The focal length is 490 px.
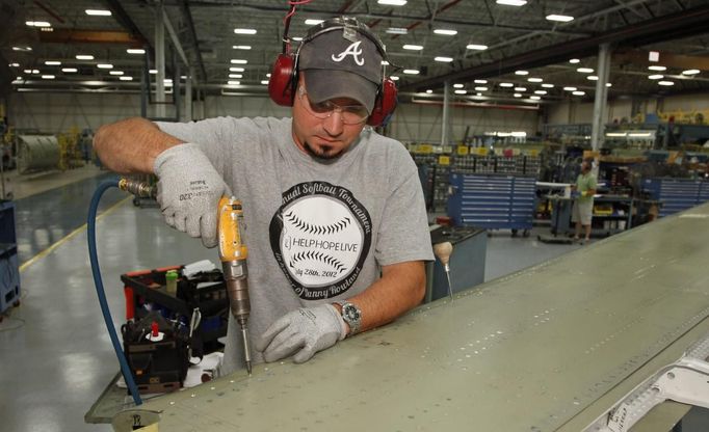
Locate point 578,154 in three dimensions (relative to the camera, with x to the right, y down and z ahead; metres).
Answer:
(6.23, -1.72, 13.59)

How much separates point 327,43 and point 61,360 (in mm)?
3692

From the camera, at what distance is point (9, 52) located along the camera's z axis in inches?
147

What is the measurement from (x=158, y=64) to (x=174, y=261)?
6.01 m

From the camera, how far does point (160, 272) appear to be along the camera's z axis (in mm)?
3676

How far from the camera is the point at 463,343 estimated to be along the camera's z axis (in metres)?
1.32

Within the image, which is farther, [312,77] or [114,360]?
[114,360]

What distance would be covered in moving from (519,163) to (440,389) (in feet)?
38.0

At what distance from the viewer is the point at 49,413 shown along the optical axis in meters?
3.06

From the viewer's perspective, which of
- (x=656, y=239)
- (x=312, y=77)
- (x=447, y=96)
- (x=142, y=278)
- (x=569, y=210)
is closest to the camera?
(x=312, y=77)

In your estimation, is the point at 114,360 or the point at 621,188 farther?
the point at 621,188

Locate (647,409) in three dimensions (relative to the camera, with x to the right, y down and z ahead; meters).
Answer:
(0.73, 0.48, 1.22)

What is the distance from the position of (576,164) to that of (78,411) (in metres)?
11.5

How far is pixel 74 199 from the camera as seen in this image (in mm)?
12523

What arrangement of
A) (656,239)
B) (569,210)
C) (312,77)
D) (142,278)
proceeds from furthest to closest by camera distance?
(569,210) → (142,278) → (656,239) → (312,77)

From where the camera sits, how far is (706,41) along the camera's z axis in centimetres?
1501

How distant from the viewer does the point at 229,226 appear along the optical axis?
114 centimetres

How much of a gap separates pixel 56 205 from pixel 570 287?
12.5 m

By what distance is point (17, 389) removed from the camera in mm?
3328

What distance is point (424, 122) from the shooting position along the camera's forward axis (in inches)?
1191

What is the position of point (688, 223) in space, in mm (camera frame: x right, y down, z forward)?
(2424, 57, 3541)

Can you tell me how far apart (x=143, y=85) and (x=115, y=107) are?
1921 centimetres

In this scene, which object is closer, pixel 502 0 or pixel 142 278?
pixel 142 278
